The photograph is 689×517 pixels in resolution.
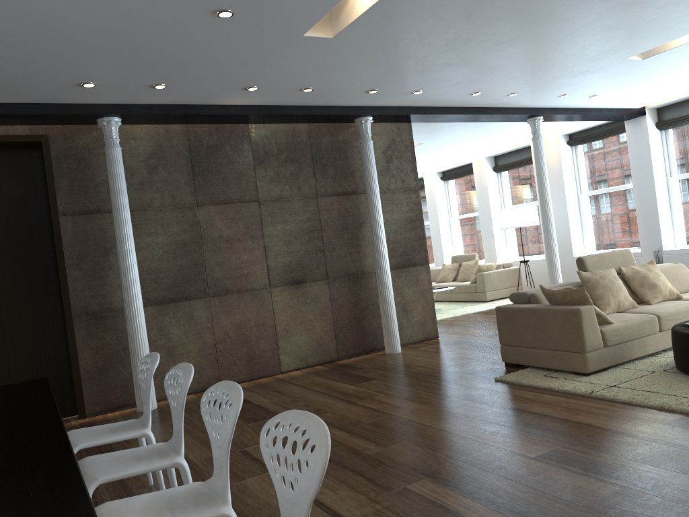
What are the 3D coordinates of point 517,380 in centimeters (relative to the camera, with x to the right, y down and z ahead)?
(146, 103, 504)

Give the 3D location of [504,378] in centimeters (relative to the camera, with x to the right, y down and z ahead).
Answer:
(140, 105, 519)

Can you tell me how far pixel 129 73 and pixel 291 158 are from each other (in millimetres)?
2432

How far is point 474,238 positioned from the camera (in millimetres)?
14121

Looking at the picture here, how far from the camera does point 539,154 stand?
8687mm

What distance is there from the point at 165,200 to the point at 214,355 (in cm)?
175

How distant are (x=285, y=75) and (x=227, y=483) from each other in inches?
165

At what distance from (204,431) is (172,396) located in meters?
2.04

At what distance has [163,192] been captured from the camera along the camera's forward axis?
6350 mm

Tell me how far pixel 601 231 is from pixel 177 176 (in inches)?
317

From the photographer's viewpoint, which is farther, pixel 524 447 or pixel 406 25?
pixel 406 25

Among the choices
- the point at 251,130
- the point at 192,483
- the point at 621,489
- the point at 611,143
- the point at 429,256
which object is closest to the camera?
the point at 192,483

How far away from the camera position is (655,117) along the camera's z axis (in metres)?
9.80

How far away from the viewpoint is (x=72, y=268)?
19.3 feet

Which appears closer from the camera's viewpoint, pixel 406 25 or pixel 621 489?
pixel 621 489

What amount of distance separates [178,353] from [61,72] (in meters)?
2.98

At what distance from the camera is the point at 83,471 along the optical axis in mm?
2686

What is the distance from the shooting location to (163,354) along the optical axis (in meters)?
6.25

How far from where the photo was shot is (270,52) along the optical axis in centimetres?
490

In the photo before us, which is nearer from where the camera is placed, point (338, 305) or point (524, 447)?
point (524, 447)

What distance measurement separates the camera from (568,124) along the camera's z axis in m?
10.2

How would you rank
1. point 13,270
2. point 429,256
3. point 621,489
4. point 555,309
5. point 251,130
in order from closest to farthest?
point 621,489, point 555,309, point 13,270, point 251,130, point 429,256

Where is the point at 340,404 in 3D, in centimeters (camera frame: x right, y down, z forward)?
(-3, 125, 513)
